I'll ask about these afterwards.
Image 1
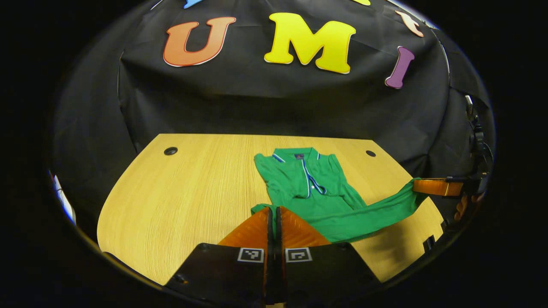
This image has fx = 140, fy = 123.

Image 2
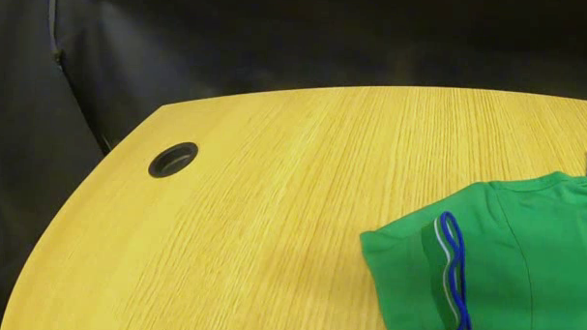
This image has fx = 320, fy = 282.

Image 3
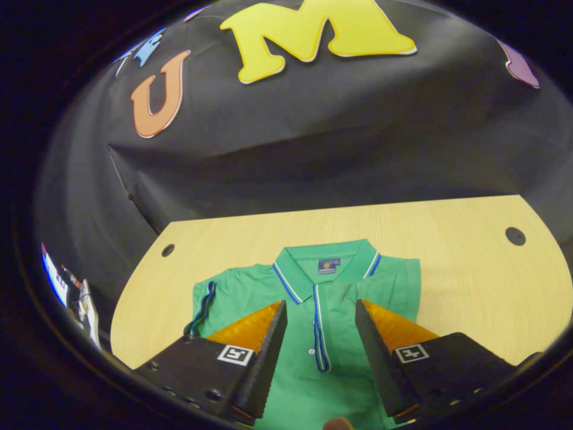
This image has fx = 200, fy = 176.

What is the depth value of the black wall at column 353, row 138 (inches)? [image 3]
Approximately 12.6 inches
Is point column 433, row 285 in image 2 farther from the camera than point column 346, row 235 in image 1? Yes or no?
No
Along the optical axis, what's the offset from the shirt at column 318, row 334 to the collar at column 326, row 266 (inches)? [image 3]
Approximately 3.8 inches
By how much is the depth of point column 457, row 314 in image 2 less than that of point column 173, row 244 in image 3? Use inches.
14.9 inches
